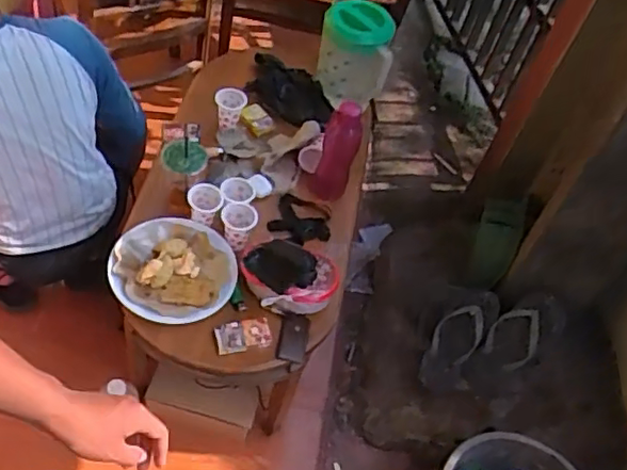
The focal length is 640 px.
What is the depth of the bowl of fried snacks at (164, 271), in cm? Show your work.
Edge pixels: (106, 271), (237, 271)
Physical size ≈ 26.0 cm
Size in pixels = 237 − 106 = 131 px
Distance = focal length × physical size / size in pixels = 640 × 26.0 / 131 = 127.0 cm
